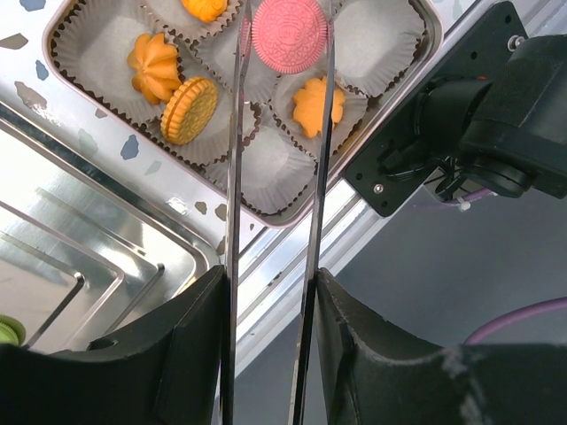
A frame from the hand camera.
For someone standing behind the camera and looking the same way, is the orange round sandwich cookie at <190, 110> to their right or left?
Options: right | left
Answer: left
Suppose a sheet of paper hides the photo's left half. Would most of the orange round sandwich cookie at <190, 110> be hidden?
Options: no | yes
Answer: yes
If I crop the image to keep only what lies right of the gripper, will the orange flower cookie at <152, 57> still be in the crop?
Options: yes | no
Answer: no
